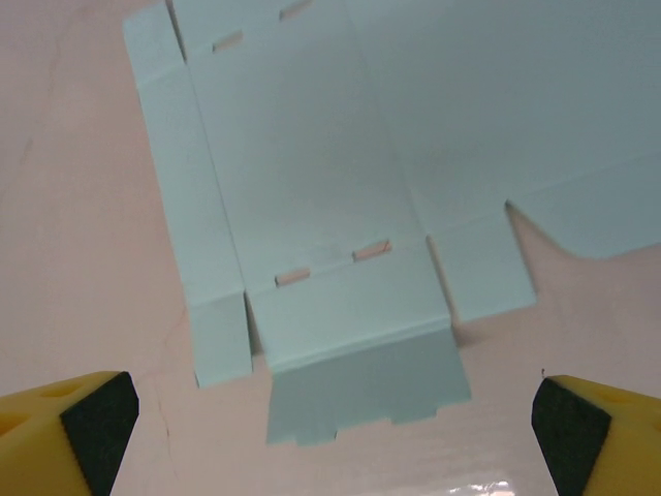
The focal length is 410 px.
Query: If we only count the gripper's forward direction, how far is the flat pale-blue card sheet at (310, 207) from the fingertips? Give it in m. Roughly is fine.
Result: 0.14 m
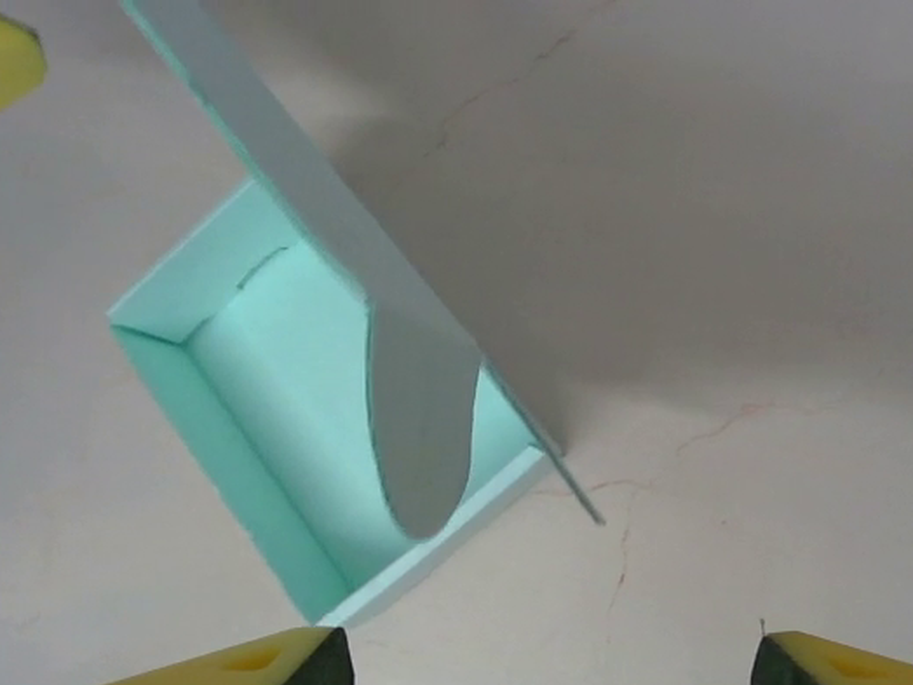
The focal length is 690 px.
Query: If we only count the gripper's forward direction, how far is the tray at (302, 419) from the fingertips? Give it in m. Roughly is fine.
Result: 0.18 m
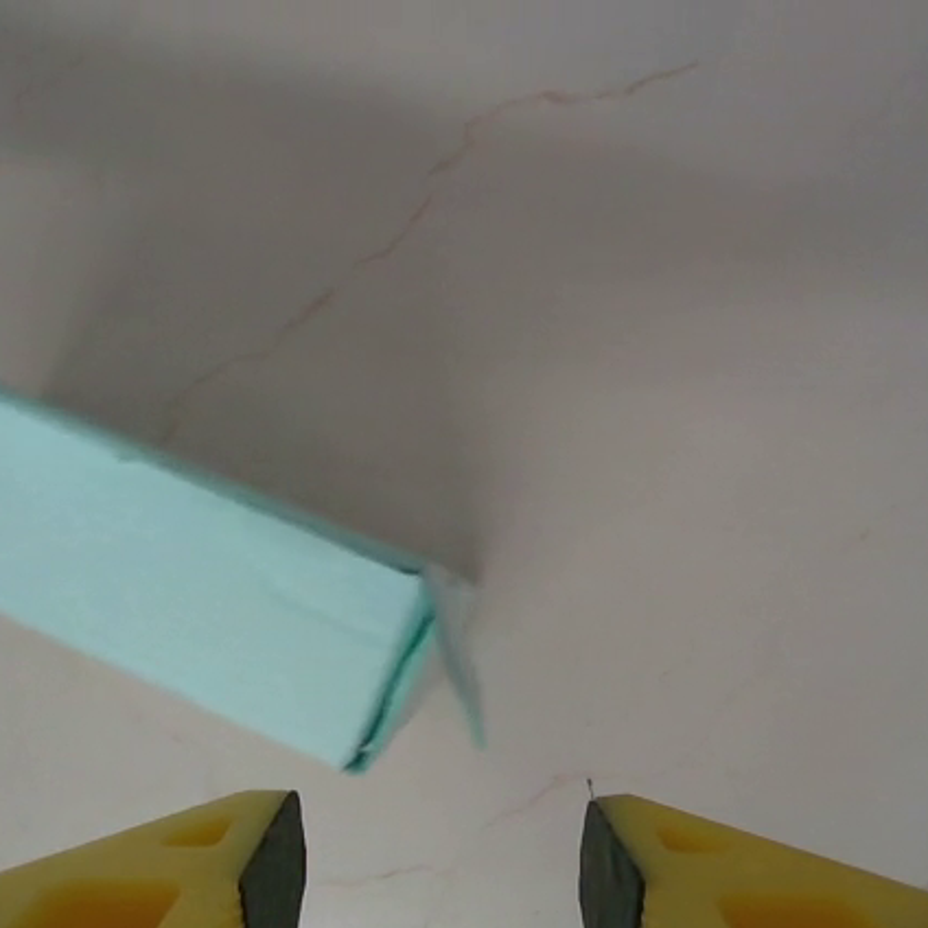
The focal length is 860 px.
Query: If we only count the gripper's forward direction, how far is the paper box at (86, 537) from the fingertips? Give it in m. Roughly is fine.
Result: 0.08 m
